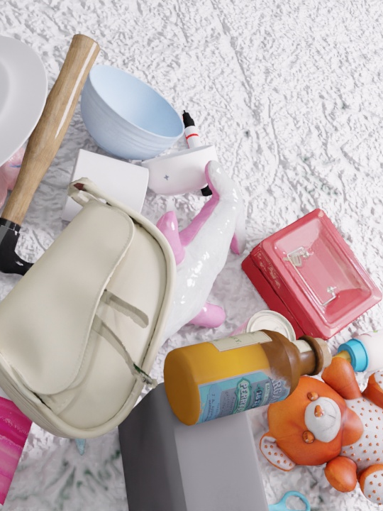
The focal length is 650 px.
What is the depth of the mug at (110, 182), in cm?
83.9
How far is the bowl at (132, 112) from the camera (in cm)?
88.4
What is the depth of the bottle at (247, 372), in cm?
59.5
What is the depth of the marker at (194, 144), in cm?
95.0
